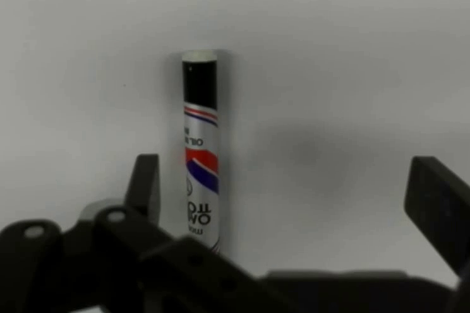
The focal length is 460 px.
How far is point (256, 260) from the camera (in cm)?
24.2
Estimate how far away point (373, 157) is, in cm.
22.8
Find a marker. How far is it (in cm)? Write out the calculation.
Position in the image: (201, 125)
Endpoints: (186, 151), (218, 150)
Apparent span = √((218 − 186)² + (151 − 150)²) = 32 px
Physical span ≈ 1.5 cm
Depth = focal length × physical span / apparent span = 460 × 1.5 / 32 = 21.6 cm
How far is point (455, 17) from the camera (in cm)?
21.1
